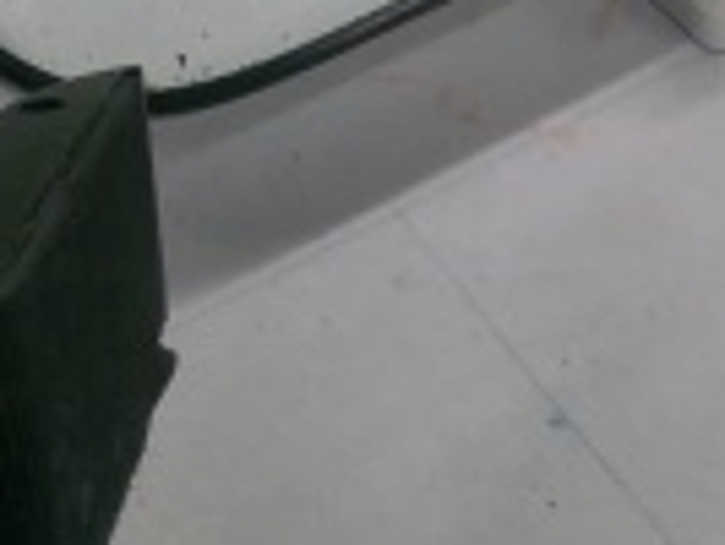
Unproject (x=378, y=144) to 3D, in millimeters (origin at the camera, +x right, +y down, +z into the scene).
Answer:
(3, -21, 194)

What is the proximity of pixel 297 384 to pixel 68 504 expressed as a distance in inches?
3.34

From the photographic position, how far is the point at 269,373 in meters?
0.169

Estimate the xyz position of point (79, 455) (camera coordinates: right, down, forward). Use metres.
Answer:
(-0.020, 0.013, 0.086)

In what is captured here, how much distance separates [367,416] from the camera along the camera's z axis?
16.5 cm

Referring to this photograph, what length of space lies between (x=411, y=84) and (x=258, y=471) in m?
0.075

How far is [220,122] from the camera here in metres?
0.197

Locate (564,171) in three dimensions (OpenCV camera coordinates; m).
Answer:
(0.033, -0.016, 0.190)

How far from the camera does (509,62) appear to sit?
20.4 cm

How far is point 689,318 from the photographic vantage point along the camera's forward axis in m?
0.174

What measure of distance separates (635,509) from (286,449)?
0.157 feet

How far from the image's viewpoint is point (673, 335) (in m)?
0.172

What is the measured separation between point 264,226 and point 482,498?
55 mm

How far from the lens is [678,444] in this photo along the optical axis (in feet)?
0.532

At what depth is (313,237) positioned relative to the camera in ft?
0.601

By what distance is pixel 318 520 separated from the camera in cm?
15.7

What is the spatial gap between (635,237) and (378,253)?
40mm
